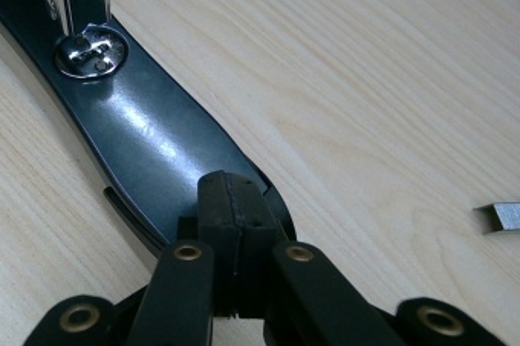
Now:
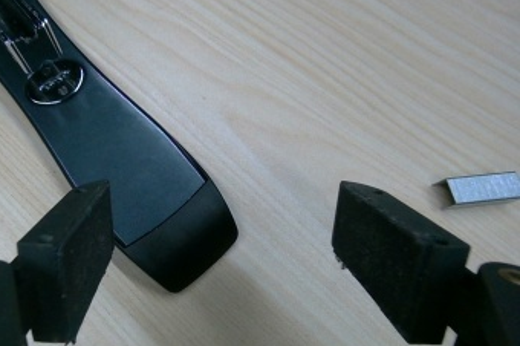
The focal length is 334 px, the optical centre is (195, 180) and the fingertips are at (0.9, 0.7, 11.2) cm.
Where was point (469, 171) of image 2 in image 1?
[504, 198]
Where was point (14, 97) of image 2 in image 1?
[37, 64]
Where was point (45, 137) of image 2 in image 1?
[76, 116]
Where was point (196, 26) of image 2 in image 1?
[238, 19]
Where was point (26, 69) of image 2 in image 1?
[68, 30]
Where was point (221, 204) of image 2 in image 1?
[284, 213]
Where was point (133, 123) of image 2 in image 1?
[185, 113]
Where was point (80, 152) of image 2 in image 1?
[120, 139]
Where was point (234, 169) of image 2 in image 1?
[285, 176]
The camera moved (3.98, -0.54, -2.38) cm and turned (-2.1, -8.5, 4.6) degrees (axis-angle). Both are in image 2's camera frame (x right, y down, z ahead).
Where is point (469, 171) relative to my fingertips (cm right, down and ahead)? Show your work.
Same point in image 1: (504, 198)
Lens distortion: small
With the camera's turn undone = (504, 198) rotated by (2.1, 8.5, -4.6) degrees = (612, 156)
Shift in x = 612 - 469 = 143 px
Pixels from centre = 612 - 195 = 417 px
Depth = (focal length * move right - pixels from centre * move ahead) / shift = (334 * 3.98 - 417 * (-2.38)) / 143 = (1329.32 - (-992.46)) / 143 = 2321.78 / 143 = 16.2 cm
Right of the camera ≈ 13.5 cm
Down from the camera ≈ -0.5 cm
Offset = (right, down, depth) - fingertips = (13.5, -0.5, 16.2) - (0.9, 0.7, 11.2) = (12.6, -1.2, 5.0) cm
Between the fingers? no
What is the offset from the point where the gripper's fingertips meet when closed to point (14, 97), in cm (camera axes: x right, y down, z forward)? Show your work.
Same point in image 1: (37, 64)
Lens distortion: small
With the camera's turn undone = (37, 64) rotated by (2.1, 8.5, -4.6) degrees = (84, 68)
Shift in x = 84 - 14 = 70 px
Pixels from centre = 84 - 195 = -111 px
Depth = (focal length * move right - pixels from centre * move ahead) / shift = (334 * 3.98 - (-111) * (-2.38)) / 70 = (1329.32 - 264.18) / 70 = 1065.14 / 70 = 15.2 cm
Right of the camera = (x - centre x) * depth / focal length = (14 - 195) * 15.2 / 334 = -8.2 cm
Down from the camera = (y - centre y) * depth / focal length = (97 - 180) * 15.2 / 334 = -3.8 cm
Offset = (right, down, depth) - fingertips = (-8.2, -3.8, 15.2) - (0.9, 0.7, 11.2) = (-9.1, -4.5, 4.0) cm
Between the fingers? no
